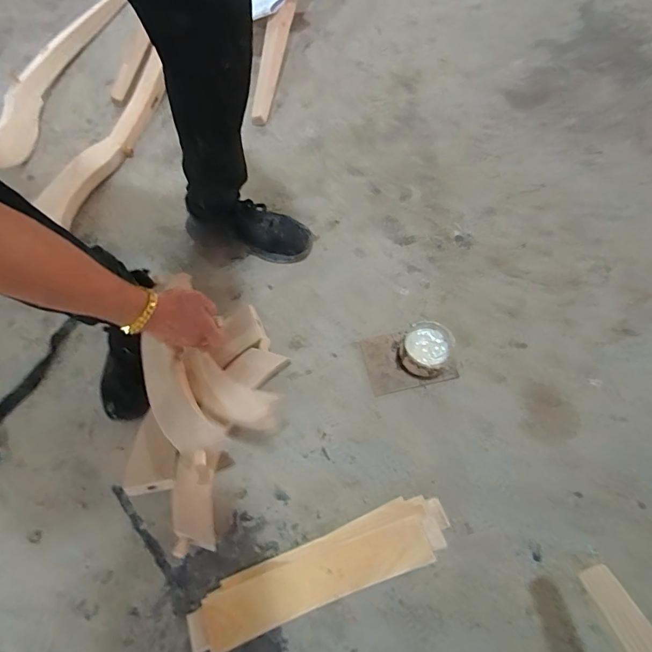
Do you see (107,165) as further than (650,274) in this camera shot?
Yes

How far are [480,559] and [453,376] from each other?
263 mm

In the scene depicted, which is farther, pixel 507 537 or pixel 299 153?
pixel 299 153

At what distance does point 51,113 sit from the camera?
1007 mm

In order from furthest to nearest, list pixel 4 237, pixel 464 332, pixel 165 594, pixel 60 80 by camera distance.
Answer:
pixel 60 80
pixel 464 332
pixel 165 594
pixel 4 237

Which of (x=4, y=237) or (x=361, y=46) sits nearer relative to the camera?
(x=4, y=237)

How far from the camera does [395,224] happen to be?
2.614 feet

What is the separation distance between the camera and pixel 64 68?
3.470 feet

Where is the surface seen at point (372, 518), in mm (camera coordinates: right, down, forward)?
(62, 254, 515)

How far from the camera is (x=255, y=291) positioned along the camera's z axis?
0.746 m

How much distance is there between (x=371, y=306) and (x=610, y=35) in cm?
121.7

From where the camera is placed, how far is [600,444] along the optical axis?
0.587 meters

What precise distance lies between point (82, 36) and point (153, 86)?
0.372 metres

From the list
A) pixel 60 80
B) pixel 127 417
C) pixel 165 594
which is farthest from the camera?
pixel 60 80

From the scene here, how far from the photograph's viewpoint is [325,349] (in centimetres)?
68.2

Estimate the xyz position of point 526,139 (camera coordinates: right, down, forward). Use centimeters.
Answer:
(45.8, -42.6, 88.7)

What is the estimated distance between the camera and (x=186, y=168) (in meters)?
0.639

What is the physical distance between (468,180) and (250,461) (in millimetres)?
716

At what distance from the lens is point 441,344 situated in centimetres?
63.5

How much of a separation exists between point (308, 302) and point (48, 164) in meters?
0.752

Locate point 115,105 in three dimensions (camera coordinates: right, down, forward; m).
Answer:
(-0.546, -0.571, 1.007)

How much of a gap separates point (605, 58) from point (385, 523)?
1.383 meters

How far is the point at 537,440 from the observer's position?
0.595m
